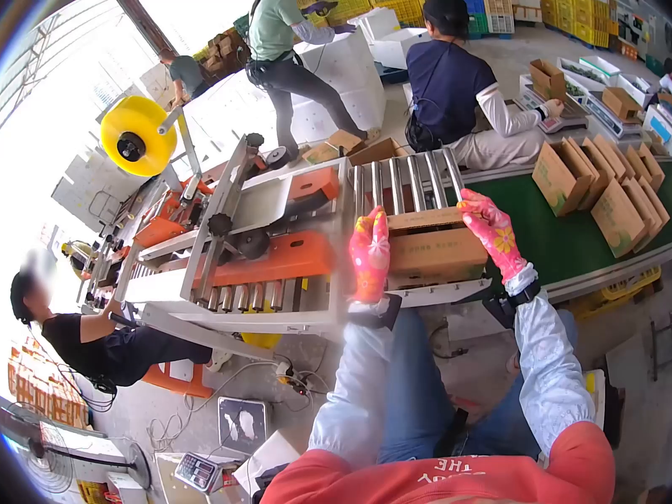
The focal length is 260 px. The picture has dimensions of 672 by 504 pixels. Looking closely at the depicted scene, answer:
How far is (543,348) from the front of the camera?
0.289 meters

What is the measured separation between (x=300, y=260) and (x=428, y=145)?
2.547ft

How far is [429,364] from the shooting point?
0.543 m

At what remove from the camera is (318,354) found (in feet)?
3.630

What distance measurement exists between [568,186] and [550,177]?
8.2 centimetres

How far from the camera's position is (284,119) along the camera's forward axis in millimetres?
1490

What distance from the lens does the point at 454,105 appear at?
0.793 metres

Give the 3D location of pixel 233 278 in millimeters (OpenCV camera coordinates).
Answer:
(-292, 75, 690)

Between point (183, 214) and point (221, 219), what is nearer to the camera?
point (221, 219)

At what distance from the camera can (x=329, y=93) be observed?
1.292m

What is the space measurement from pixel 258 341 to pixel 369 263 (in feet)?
2.665

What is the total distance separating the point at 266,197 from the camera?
61.5 cm

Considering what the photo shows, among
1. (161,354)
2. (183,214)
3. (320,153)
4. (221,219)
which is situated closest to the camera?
(221,219)

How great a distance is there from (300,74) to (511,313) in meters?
1.470

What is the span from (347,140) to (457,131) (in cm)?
53.9

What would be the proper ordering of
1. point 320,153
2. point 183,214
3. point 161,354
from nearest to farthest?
point 183,214
point 161,354
point 320,153

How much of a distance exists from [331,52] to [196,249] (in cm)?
137.6

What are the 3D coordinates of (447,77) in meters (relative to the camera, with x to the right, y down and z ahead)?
(0.393, -0.639, 0.710)

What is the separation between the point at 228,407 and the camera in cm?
101.1

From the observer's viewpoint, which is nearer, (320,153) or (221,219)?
(221,219)

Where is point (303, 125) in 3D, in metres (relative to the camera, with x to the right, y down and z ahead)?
(-0.255, -0.952, 1.763)

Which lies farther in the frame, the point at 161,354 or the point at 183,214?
the point at 161,354

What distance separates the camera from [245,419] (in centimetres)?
94.6
